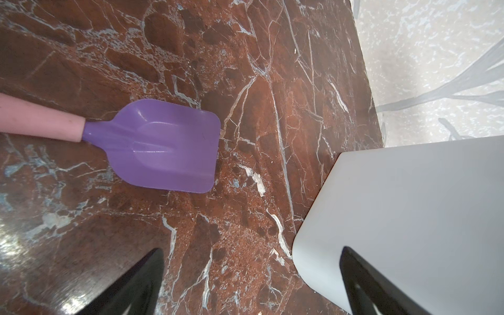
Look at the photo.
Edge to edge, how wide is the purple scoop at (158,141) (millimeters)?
It's about 68 mm across.
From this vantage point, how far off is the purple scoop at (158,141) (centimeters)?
15.7 cm.
